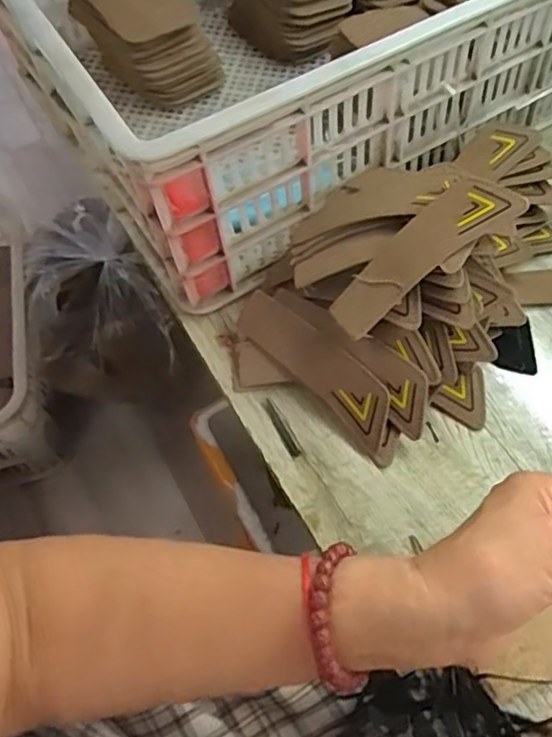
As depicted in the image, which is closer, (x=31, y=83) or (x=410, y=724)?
(x=410, y=724)

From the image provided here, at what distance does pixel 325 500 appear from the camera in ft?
1.549

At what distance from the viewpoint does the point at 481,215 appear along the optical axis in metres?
0.430

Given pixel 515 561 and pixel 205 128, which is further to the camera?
pixel 205 128

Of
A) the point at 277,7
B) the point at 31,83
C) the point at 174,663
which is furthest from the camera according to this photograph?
the point at 31,83

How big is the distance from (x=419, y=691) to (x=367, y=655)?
132mm

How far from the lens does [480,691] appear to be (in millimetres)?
396

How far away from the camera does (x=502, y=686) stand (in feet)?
1.284

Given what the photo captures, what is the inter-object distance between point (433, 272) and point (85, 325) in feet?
2.064

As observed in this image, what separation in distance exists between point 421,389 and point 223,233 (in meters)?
0.192

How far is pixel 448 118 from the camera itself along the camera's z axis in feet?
1.786

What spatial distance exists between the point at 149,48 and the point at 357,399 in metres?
0.412

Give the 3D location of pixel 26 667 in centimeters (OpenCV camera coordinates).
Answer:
(-10.6, 12.7, 31.7)

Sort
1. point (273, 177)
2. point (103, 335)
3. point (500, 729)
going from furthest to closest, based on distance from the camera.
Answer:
point (103, 335) > point (273, 177) > point (500, 729)

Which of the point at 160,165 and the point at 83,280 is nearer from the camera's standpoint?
the point at 160,165

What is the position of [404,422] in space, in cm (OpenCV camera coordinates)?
(9.4, 3.8, 47.0)

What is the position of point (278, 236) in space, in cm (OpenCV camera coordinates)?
(0.3, -12.2, 59.1)

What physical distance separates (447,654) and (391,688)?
13.0 cm

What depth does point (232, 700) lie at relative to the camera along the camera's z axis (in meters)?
0.430

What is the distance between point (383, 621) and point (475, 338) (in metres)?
0.241

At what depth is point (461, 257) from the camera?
17.05 inches

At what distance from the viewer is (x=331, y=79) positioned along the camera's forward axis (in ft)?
1.383

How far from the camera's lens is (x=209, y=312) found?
0.559 meters
